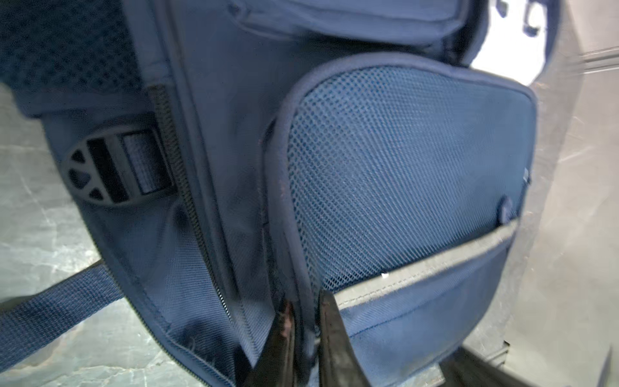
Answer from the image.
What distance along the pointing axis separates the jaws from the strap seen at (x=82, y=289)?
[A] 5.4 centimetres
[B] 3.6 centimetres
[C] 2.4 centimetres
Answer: C
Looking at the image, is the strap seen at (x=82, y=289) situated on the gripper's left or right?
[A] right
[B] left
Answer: B
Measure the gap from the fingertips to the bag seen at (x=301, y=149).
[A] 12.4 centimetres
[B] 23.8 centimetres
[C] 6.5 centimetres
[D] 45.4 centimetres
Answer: C
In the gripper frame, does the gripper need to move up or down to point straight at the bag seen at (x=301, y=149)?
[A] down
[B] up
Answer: B
